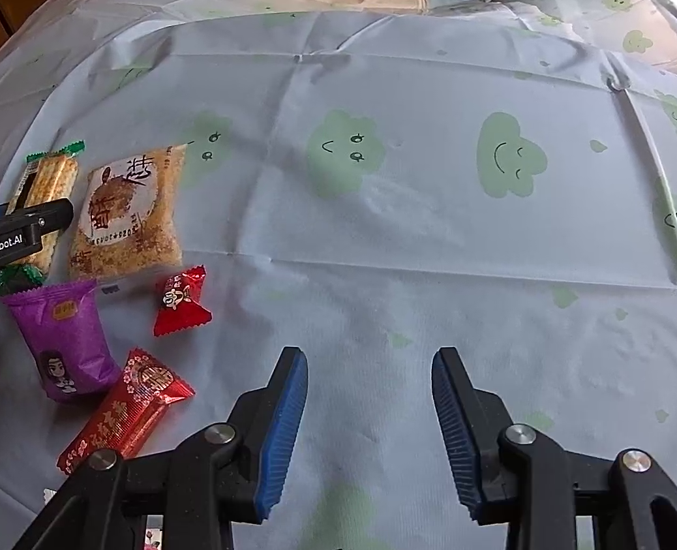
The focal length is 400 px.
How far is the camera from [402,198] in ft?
0.69

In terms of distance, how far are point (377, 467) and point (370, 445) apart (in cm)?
1.0

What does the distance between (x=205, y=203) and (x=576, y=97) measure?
265 millimetres

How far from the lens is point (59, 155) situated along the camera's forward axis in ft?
0.73

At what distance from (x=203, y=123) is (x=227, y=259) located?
11.0cm

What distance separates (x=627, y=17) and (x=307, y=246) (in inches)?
24.13

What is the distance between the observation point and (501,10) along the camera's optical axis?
1.638ft

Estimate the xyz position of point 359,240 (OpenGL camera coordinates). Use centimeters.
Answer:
(1.0, 1.7, -20.0)

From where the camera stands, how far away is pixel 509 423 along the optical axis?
0.08m

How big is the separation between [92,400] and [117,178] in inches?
4.88

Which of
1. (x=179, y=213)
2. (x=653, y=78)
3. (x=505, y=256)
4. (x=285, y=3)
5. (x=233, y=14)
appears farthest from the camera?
(x=285, y=3)

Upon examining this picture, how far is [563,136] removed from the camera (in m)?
0.22

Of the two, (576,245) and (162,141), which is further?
(162,141)

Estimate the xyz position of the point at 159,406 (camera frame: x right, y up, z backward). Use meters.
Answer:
(-0.080, -0.058, -0.158)

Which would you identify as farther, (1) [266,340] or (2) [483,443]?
(1) [266,340]

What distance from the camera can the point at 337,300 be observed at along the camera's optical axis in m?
0.19

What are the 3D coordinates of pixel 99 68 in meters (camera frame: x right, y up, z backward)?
(-0.230, 0.187, -0.291)

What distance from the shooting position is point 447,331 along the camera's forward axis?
6.95 inches

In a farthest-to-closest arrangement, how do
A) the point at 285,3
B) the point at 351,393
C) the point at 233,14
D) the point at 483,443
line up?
the point at 285,3 → the point at 233,14 → the point at 351,393 → the point at 483,443

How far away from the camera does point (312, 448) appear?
0.521 feet

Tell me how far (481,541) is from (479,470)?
0.324 feet

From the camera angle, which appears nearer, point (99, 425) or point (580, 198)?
point (99, 425)

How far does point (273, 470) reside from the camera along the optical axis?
0.250ft
